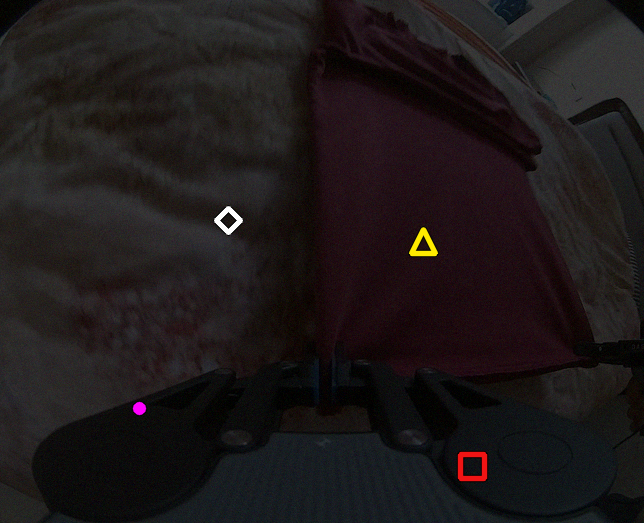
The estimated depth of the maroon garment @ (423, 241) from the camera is 227 millimetres.
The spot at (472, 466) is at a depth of 47 millimetres.
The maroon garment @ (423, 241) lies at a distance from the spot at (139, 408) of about 217 millimetres.
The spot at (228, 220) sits 192 millimetres from the camera.
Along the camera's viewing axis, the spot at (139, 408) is 61 millimetres out.
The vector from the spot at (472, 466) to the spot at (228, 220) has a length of 191 millimetres.
